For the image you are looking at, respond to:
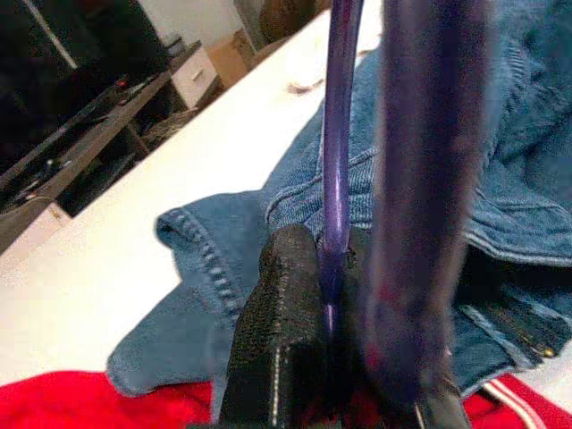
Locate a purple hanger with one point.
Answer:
(338, 162)

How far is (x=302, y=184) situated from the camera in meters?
0.141

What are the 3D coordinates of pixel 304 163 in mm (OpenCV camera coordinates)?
(8, -23, 148)

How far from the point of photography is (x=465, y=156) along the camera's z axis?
5.8 centimetres

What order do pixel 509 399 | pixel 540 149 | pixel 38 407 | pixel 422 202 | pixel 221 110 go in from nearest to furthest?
pixel 422 202, pixel 509 399, pixel 540 149, pixel 38 407, pixel 221 110

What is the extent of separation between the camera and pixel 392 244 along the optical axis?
0.204 ft

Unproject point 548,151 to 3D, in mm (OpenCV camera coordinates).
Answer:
(146, -37, 197)

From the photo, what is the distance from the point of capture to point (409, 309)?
2.46 inches

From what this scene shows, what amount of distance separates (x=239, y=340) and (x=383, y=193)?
0.117ft

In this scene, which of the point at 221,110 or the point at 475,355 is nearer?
the point at 475,355

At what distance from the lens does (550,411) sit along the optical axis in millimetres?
142

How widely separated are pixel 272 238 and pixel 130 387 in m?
0.212

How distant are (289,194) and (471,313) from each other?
106 mm

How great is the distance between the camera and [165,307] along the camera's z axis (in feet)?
0.939

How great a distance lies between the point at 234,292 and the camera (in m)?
0.181

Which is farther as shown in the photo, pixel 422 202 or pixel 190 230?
pixel 190 230

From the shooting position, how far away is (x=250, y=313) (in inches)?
2.54

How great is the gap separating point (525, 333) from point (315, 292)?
0.143m
